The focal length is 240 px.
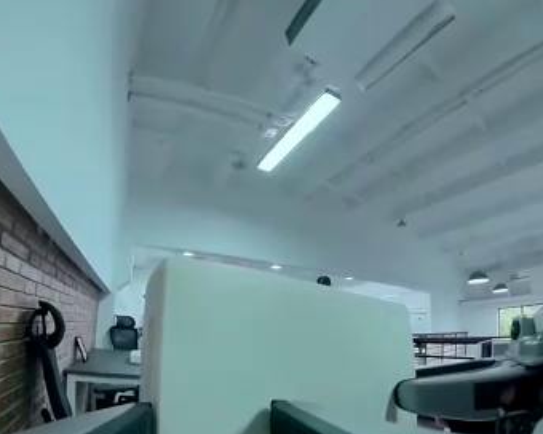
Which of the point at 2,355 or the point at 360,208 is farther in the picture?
the point at 360,208

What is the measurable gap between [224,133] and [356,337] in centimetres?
279.4

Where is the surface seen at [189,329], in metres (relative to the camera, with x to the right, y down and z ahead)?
(-0.033, 0.046, 0.088)

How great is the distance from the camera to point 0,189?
1.413ft

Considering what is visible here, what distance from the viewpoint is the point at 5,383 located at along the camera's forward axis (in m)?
0.34

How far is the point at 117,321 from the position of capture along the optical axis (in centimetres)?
225.5

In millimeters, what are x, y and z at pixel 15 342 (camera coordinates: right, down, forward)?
(-853, 368, 448)

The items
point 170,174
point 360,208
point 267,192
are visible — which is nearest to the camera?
point 170,174

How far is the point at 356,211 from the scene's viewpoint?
4631 millimetres

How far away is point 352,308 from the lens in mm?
130

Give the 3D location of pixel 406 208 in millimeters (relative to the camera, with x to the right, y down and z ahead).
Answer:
(2386, -239, 4335)

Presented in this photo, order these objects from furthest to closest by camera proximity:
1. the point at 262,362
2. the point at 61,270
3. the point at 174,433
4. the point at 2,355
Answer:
the point at 61,270 → the point at 2,355 → the point at 262,362 → the point at 174,433

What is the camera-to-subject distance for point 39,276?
69.0cm

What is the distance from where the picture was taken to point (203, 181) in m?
3.46

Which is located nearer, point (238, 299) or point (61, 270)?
point (238, 299)

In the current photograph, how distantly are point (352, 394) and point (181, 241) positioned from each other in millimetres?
3186

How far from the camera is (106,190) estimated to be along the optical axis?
4.815 feet

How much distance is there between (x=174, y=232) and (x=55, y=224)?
245.5cm

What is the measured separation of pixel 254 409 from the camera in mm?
80

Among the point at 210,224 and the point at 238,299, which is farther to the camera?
the point at 210,224

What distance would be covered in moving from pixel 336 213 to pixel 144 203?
312.8 cm

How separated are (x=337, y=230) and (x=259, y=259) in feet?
5.20

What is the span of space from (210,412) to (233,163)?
2.91 m
